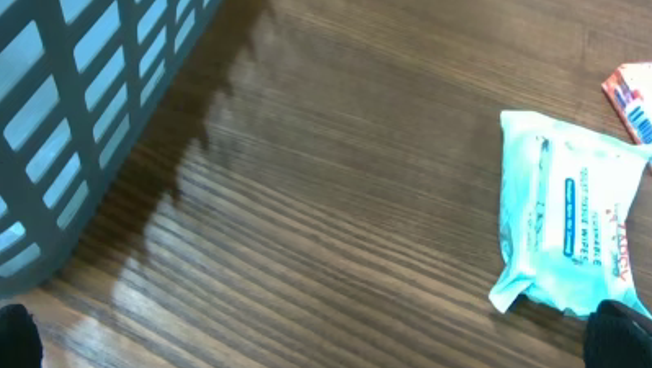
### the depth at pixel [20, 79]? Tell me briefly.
I'd estimate 5.7 inches.

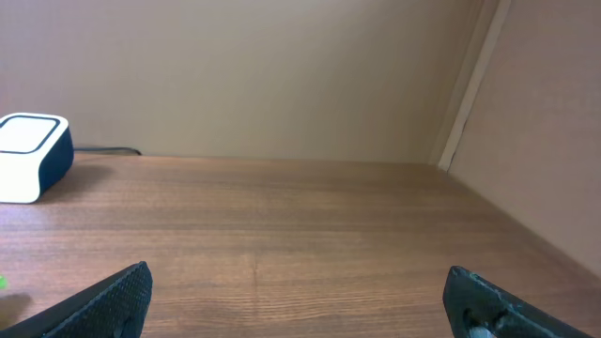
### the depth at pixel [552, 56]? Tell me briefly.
I'd estimate 20.4 inches.

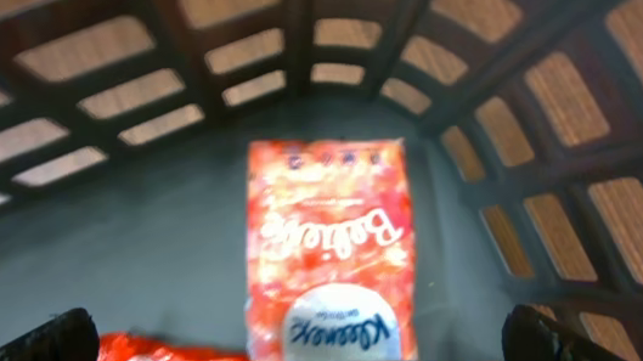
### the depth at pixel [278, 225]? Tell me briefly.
I'd estimate 5.2 inches.

